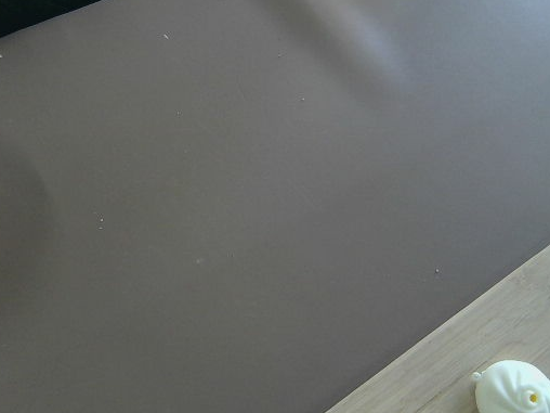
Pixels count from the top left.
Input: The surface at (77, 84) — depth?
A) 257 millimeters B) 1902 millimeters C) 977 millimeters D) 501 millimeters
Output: D
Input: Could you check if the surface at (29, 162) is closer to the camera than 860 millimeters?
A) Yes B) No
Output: A
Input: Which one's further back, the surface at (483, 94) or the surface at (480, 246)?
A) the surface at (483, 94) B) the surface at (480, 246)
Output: A
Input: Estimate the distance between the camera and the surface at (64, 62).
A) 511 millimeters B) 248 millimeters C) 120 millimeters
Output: A
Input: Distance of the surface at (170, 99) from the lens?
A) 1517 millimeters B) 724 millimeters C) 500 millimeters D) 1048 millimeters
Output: C
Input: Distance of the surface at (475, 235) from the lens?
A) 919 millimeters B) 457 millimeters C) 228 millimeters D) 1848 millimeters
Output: B
